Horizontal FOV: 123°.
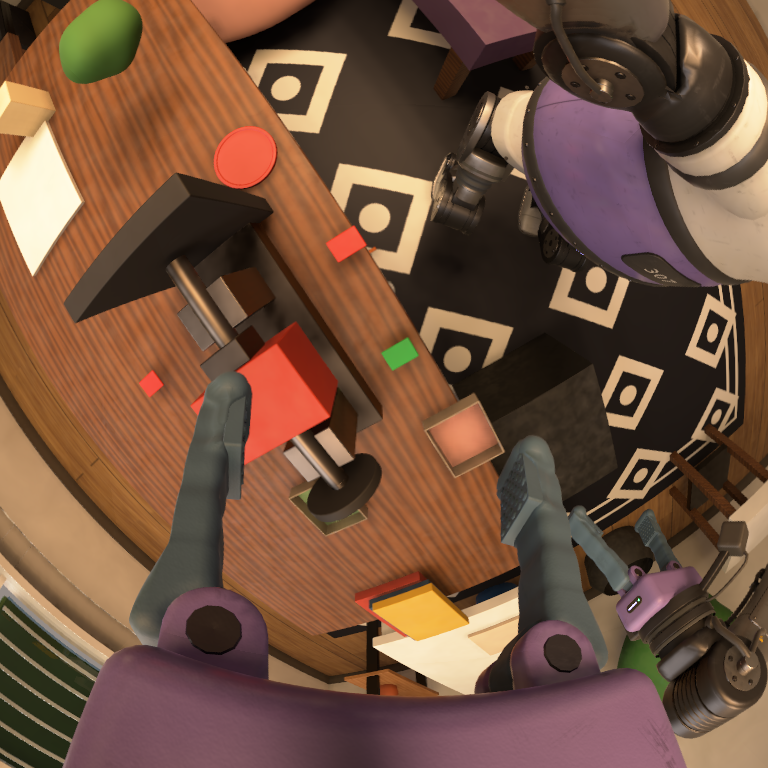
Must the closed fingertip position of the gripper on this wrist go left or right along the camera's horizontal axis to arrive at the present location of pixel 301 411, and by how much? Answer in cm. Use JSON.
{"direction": "left", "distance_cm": 9.1}

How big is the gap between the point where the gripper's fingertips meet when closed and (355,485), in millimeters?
346

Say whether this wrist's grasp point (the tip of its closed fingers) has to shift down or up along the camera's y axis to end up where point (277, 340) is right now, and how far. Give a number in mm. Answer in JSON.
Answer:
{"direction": "up", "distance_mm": 67}

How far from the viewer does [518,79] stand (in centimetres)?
92.0

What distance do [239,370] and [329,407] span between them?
0.11 m

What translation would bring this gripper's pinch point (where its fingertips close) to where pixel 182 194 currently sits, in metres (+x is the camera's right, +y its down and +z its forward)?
(-0.174, -0.184, 0.110)

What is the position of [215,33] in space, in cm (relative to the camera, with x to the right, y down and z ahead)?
(-29.4, -61.1, 35.4)

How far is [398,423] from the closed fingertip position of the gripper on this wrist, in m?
0.53

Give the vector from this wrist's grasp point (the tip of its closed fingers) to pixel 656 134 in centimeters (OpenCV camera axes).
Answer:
(19.8, -20.1, 2.5)

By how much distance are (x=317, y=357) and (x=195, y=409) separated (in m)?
0.17

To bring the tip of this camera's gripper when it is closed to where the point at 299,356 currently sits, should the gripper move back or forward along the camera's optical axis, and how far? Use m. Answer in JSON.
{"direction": "forward", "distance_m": 0.259}

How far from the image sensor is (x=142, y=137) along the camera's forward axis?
0.42 meters

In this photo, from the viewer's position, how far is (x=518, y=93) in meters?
0.52

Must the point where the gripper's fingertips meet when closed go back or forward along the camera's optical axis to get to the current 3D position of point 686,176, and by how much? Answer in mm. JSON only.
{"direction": "forward", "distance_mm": 42}

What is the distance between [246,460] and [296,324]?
0.594ft

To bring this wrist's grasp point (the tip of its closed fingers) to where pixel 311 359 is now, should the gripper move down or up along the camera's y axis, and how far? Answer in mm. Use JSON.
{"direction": "up", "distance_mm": 50}

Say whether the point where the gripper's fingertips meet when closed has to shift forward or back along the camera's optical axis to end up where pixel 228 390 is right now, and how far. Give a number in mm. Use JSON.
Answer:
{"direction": "back", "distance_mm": 24}

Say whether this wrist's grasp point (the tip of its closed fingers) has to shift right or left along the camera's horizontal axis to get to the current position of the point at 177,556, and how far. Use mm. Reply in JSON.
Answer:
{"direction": "left", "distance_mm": 40}

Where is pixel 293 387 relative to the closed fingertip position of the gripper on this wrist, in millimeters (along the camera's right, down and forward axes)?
(-96, -17, 238)

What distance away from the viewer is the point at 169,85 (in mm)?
388
